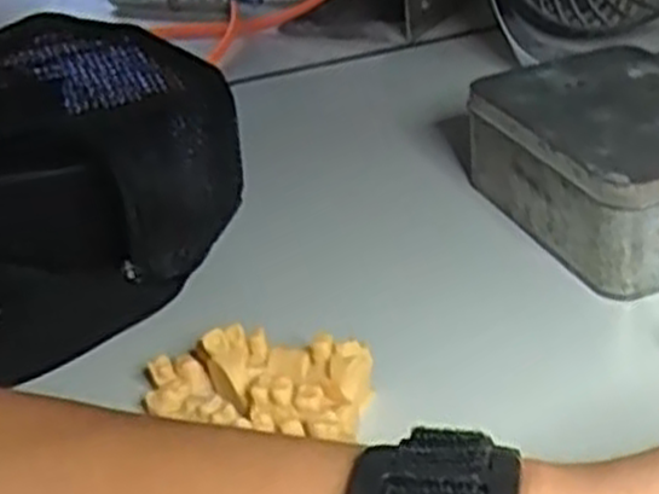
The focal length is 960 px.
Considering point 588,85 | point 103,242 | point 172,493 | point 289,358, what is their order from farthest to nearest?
1. point 588,85
2. point 103,242
3. point 289,358
4. point 172,493

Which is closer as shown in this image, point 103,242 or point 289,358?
point 289,358

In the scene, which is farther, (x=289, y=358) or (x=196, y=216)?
(x=196, y=216)

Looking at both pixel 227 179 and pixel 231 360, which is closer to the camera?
pixel 231 360

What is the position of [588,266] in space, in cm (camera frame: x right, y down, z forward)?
(10.1, 0.8, 37.4)

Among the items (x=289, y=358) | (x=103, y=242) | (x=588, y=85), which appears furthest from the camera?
(x=588, y=85)

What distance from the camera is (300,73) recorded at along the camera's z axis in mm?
620

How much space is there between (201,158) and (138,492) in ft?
0.649

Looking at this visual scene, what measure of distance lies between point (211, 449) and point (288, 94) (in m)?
0.396

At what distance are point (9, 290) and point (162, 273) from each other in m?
0.072

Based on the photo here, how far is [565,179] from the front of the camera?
1.224 ft

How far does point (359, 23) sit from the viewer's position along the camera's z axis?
680mm

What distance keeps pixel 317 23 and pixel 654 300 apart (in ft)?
1.261

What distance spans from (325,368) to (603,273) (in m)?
0.117

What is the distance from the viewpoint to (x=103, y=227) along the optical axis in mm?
384

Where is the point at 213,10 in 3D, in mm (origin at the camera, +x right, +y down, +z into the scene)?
(-89, -181, 739)

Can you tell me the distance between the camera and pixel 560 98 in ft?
1.364

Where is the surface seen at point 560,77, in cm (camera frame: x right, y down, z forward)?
(10.5, -7.7, 43.3)

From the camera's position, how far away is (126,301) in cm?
38.8

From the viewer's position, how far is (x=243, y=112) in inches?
23.19

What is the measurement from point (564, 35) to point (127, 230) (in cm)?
28.9

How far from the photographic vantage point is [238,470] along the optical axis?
0.224 m

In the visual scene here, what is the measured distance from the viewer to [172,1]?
0.748 m
